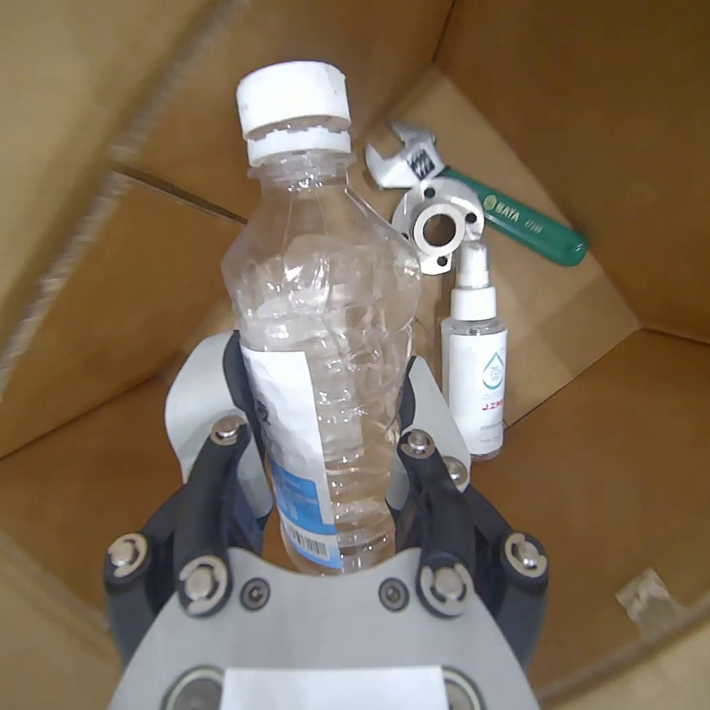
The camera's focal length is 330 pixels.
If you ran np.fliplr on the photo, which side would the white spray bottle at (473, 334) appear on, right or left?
Left.

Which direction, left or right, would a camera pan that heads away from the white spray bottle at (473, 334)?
Left.

